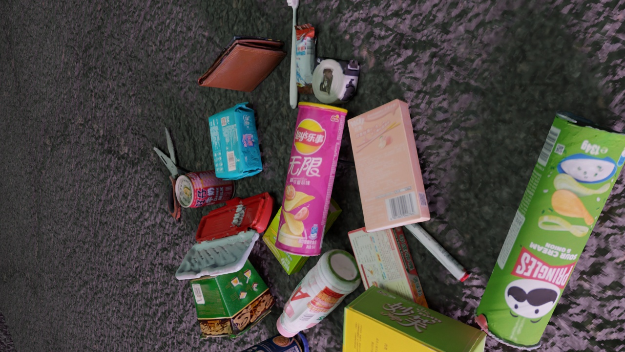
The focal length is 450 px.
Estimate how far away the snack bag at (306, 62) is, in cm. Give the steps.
Edge pixels: (305, 23), (306, 93)
Physical size across the line of sight ≈ 10.6 cm
Apparent size = √((306 - 305)² + (93 - 23)²) = 70 px
Depth = focal length · physical size / apparent size = 450 · 10.6 / 70 = 68.1 cm
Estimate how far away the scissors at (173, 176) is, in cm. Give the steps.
Edge pixels: (164, 128), (177, 221)
Physical size across the line of sight ≈ 20.8 cm
Apparent size = √((177 - 164)² + (221 - 128)²) = 94 px
Depth = focal length · physical size / apparent size = 450 · 20.8 / 94 = 99.6 cm
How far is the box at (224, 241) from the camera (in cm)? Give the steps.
Edge pixels: (176, 277), (268, 193)
Physical size across the line of sight ≈ 22.3 cm
Apparent size = √((268 - 176)² + (277 - 193)²) = 125 px
Depth = focal length · physical size / apparent size = 450 · 22.3 / 125 = 80.3 cm
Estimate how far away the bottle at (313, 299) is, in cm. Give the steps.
Edge pixels: (277, 329), (353, 257)
Physical size across the line of sight ≈ 16.4 cm
Apparent size = √((353 - 277)² + (329 - 257)²) = 105 px
Depth = focal length · physical size / apparent size = 450 · 16.4 / 105 = 70.3 cm
